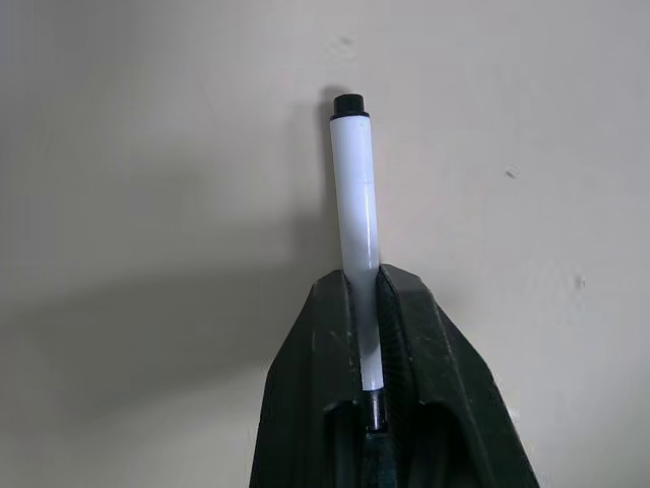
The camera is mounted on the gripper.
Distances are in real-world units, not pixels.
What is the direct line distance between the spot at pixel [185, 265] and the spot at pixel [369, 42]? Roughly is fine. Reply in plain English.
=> Roughly 3in.
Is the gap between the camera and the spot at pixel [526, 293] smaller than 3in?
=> No
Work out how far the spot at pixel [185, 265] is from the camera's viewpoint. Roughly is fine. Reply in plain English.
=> Depth: 4in.
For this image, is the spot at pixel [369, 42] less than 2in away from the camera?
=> No
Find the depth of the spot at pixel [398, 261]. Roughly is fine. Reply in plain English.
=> Somewhere near 4in.
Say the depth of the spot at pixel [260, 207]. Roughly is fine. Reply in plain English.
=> The depth is 4in.
